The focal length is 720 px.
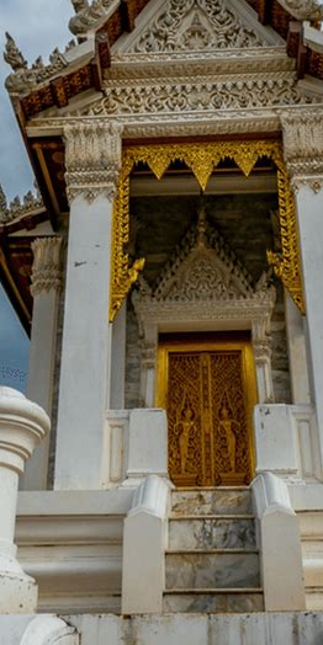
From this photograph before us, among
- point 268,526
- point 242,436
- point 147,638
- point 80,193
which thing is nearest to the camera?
point 147,638

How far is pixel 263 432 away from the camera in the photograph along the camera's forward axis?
5.36 metres

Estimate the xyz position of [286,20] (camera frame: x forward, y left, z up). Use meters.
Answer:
(7.53, -1.27, 3.05)

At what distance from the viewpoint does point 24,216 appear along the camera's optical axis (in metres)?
9.40

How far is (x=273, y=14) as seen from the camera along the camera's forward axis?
7.72 meters

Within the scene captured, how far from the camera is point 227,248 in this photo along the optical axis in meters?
9.19

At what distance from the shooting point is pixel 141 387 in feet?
28.0

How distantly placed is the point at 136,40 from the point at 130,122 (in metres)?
1.18

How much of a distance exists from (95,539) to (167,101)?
181 inches

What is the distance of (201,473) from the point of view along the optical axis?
8.21m

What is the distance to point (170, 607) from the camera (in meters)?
3.78

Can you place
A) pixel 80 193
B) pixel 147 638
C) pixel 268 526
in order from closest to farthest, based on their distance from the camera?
pixel 147 638
pixel 268 526
pixel 80 193

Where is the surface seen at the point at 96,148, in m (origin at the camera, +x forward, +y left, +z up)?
(7.13, 0.61, 1.66)

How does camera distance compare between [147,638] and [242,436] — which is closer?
[147,638]

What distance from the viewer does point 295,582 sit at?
374 cm

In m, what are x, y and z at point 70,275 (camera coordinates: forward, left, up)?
(6.58, 0.81, 0.42)

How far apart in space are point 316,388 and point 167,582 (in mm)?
2298

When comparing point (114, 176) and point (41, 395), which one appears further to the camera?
point (41, 395)

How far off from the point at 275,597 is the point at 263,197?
6642 mm

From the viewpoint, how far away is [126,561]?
153 inches

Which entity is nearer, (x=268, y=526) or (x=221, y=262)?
(x=268, y=526)

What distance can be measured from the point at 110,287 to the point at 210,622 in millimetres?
4239

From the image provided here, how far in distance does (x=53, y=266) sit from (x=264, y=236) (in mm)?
2708
